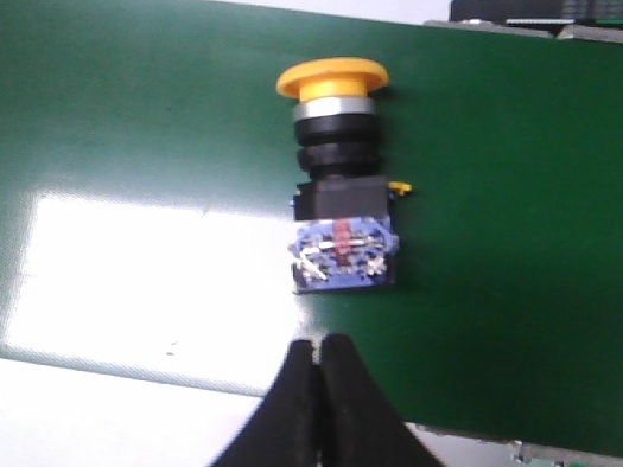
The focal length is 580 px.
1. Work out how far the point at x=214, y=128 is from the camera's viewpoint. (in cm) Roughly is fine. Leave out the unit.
23
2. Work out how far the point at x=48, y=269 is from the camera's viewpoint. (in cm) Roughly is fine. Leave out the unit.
23
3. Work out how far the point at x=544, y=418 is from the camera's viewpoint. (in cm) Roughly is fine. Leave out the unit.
21
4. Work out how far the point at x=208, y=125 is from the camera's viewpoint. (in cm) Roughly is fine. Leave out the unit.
23
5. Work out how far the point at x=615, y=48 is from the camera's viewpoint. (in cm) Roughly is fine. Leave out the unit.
22
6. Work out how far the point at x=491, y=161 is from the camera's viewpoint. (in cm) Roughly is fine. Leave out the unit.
22
